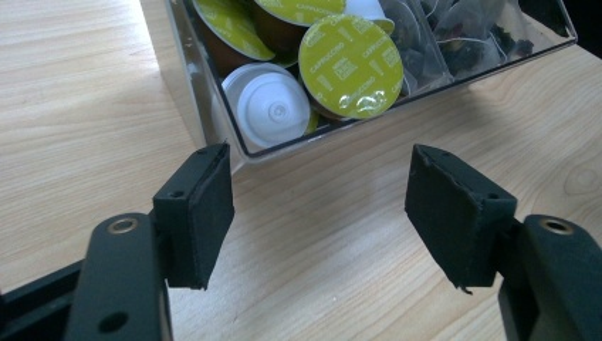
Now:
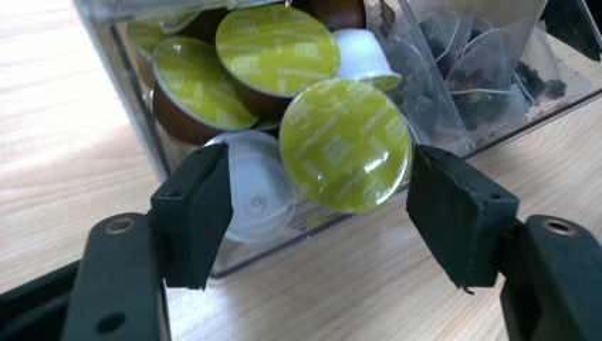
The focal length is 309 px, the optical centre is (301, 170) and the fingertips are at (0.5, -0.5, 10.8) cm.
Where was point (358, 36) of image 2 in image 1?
out of view
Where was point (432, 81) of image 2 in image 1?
[420, 35]
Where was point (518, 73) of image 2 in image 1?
[494, 33]
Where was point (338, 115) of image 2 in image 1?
[345, 41]
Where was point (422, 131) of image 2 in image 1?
[411, 75]
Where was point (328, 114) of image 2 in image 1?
[337, 40]
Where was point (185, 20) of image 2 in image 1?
out of view
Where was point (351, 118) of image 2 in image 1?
[355, 45]
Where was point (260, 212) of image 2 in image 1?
[282, 119]
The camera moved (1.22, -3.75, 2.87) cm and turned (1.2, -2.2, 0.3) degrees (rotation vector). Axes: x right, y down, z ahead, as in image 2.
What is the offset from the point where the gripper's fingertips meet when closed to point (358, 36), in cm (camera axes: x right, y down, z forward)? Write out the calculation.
Same point in image 1: out of view, so can't triangulate
Estimated depth: about 15.2 cm
Right of the camera = (x - centre x) * depth / focal length = (358 - 301) * 15.2 / 309 = 2.8 cm
Down from the camera = (y - centre y) * depth / focal length = (36 - 170) * 15.2 / 309 = -6.6 cm
From the fingertips = (right, down, depth) - fingertips = (2.8, -6.6, 15.2) - (0.5, -0.5, 10.8) = (2.3, -6.1, 4.4) cm
Between the fingers? no
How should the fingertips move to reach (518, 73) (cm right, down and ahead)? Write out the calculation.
Same point in image 1: (494, 33)
Lens distortion: small
With the camera's turn undone = (494, 33) rotated by (-1.2, 2.2, -0.3) degrees = (508, 36)
Disparity in y = 36 - 73 = -37 px
Pixels from centre = 36 - 170 = -134 px
Depth = (focal length * move down - pixels from centre * move ahead) / disparity = (309 * (-3.75) - (-134) * 2.87) / (-37) = (-1158.75 - (-384.58)) / (-37) = -774.17 / (-37) = 20.9 cm
Right of the camera: about 14.9 cm
Down from the camera: about -6.7 cm
From the fingertips = (right, down, depth) - fingertips = (14.9, -6.7, 20.9) - (0.5, -0.5, 10.8) = (14.4, -6.2, 10.1) cm
Between the fingers? no
